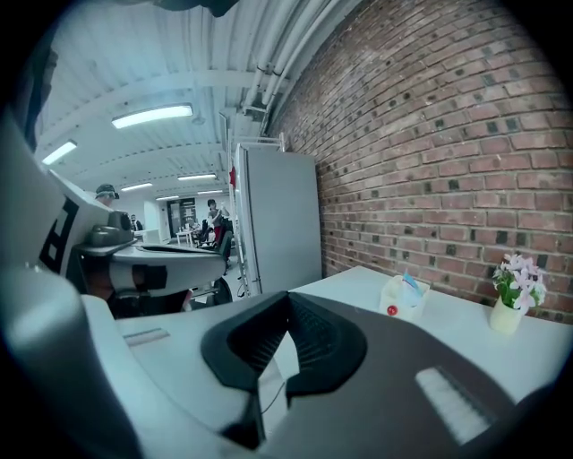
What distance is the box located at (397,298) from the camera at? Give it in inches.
It's about 11.3 in away.

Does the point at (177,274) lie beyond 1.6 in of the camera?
yes

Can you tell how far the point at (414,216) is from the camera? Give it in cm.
I'd estimate 43.6 cm.

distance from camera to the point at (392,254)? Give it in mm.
The point at (392,254) sits about 542 mm away.

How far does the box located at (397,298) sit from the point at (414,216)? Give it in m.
It's about 0.353 m.

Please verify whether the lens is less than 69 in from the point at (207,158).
no

